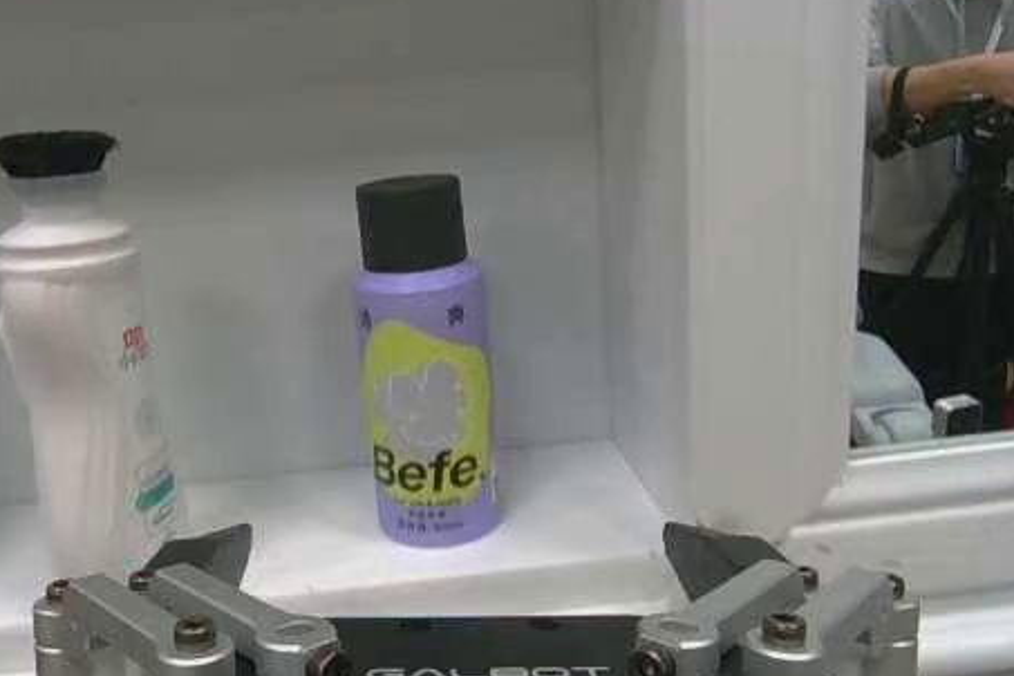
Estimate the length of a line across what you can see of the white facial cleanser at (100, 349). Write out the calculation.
Actual size ≈ 4.0 cm
Edge pixels: (9, 366), (150, 340)
Size in the image = sqrt((150 - 9)^2 + (366 - 340)^2) = 143 px
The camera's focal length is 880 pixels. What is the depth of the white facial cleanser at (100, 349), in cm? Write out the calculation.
Depth = focal length * actual size / size in the image = 880 * 4.0 / 143 = 24.6 cm
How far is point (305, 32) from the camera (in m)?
0.32
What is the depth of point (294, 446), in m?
0.37
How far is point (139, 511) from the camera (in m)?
0.27
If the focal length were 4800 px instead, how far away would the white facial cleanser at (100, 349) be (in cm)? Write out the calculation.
Depth = focal length * actual size / size in the image = 4800 * 4.0 / 143 = 134.3 cm
